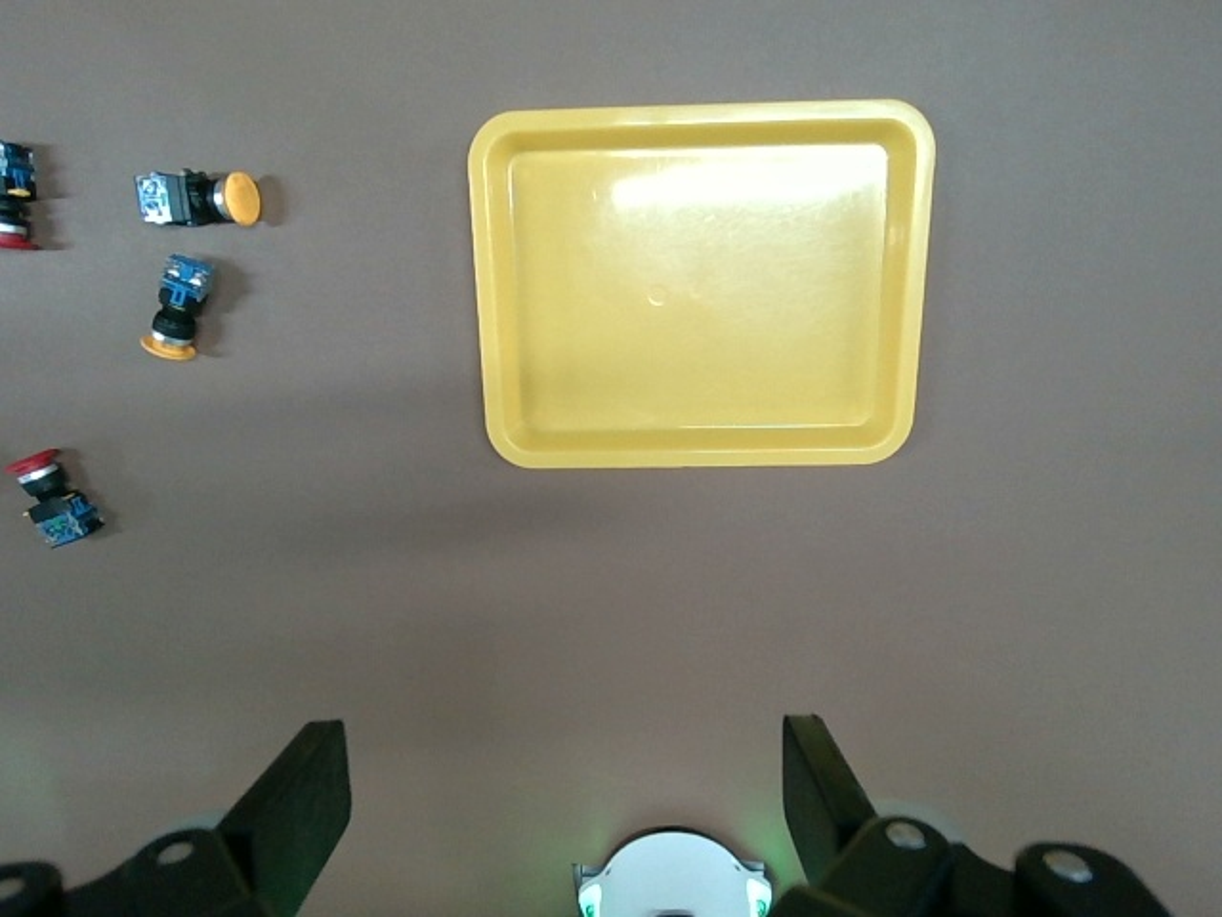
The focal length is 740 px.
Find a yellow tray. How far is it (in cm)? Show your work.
Location: (701, 272)
Edge pixels: (478, 290), (923, 281)
Size in the image = √((923 − 478)² + (290 − 281)²) = 445 px
Real size ≈ 33.1 cm
Depth = focal length × real size / size in the image = 740 × 33.1 / 445 = 55.0 cm
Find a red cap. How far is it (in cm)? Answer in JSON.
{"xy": [41, 459], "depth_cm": 61.8}
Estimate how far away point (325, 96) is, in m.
0.549
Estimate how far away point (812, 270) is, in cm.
56.8
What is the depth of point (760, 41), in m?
0.527
